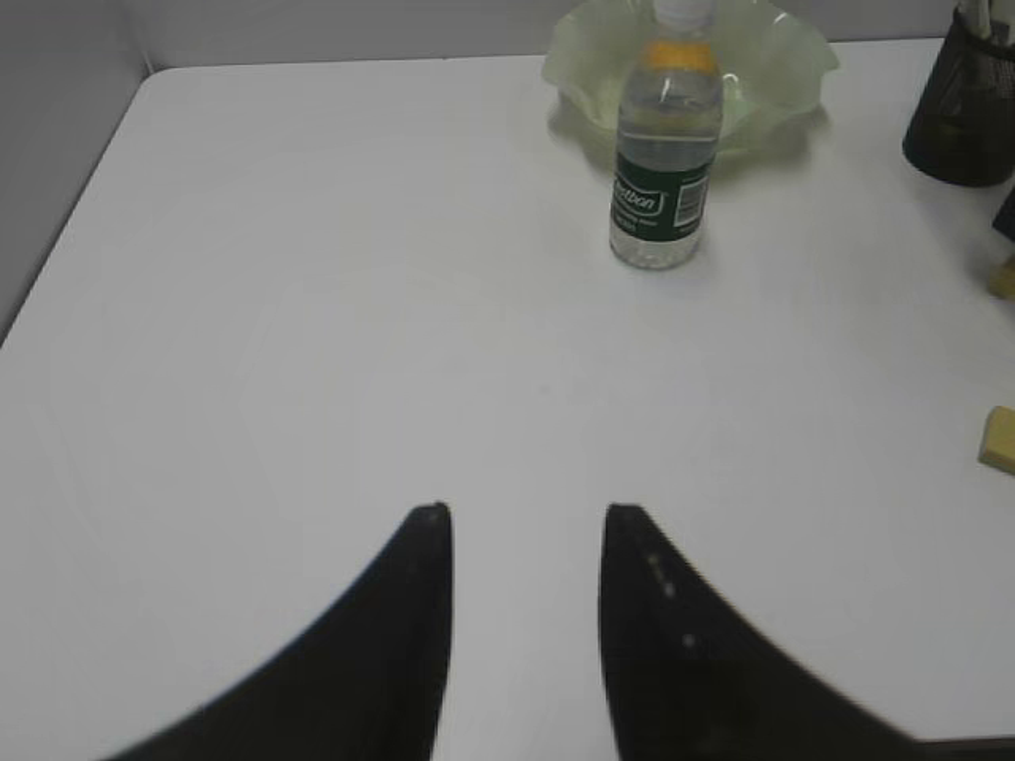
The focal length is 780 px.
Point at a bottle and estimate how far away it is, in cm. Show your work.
Location: (671, 102)
Endpoints: (619, 129), (717, 137)
Apparent size = sqrt((717 - 619)^2 + (137 - 129)^2) = 98 px
Physical size: about 5.5 cm
Depth = focal length * physical size / apparent size = 780 * 5.5 / 98 = 43.8 cm
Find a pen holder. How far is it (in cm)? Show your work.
Location: (960, 138)
Endpoints: (948, 181), (1003, 48)
Apparent size = sqrt((1003 - 948)^2 + (181 - 48)^2) = 144 px
Physical size: about 9.3 cm
Depth = focal length * physical size / apparent size = 780 * 9.3 / 144 = 50.4 cm
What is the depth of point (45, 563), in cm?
37.3
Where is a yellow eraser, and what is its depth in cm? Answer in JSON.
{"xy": [999, 443], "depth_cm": 39.7}
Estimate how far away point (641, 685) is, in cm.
8.9
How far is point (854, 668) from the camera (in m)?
0.333
